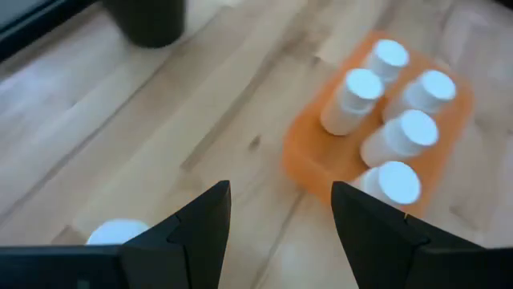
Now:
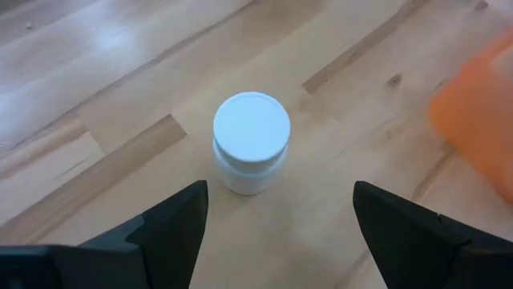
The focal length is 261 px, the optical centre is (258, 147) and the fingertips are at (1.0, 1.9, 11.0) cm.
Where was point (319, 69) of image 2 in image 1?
[193, 148]
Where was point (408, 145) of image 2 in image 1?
[271, 195]
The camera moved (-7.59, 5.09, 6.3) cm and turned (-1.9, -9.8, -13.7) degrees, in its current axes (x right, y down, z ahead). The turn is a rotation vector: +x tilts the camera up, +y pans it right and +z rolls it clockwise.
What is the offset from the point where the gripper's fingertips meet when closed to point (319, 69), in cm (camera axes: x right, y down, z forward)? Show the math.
Match in image 1: (193, 148)
Lens distortion: small
With the camera's turn undone = (193, 148) rotated by (1.9, 9.8, 13.7) degrees = (241, 130)
Shift in x = 241 − 319 = -78 px
Pixels from centre = 241 − 258 = -17 px
Depth = (focal length × move right − pixels from centre × move ahead) ÷ shift = (261 × (-7.59) − (-17) × 6.3) ÷ (-78) = (-1980.99 − (-107.1)) ÷ (-78) = -1873.89 ÷ (-78) = 24.0 cm
Right of the camera = (x − centre x) × depth ÷ focal length = (319 − 258) × 24.0 ÷ 261 = 5.6 cm
Down from the camera = (y − centre y) × depth ÷ focal length = (69 − 147) × 24.0 ÷ 261 = -7.2 cm
Offset = (right, down, depth) − fingertips = (5.6, -7.2, 24.0) − (1.0, 1.9, 11.0) = (4.6, -9.1, 13.0) cm
Between the fingers? no
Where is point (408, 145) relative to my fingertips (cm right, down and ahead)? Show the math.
Match in image 1: (271, 195)
Lens distortion: small
With the camera's turn undone = (271, 195) rotated by (1.9, 9.8, 13.7) degrees = (305, 194)
Shift in x = 305 − 408 = -103 px
Pixels from centre = 305 − 258 = 47 px
Depth = (focal length × move right − pixels from centre × move ahead) ÷ shift = (261 × (-7.59) − 47 × 6.3) ÷ (-103) = (-1980.99 − 296.1) ÷ (-103) = -2277.09 ÷ (-103) = 22.1 cm
Right of the camera = (x − centre x) × depth ÷ focal length = (408 − 258) × 22.1 ÷ 261 = 12.7 cm
Down from the camera = (y − centre y) × depth ÷ focal length = (145 − 147) × 22.1 ÷ 261 = -0.2 cm
Offset = (right, down, depth) − fingertips = (12.7, -0.2, 22.1) − (1.0, 1.9, 11.0) = (11.7, -2.1, 11.1) cm
Between the fingers? no
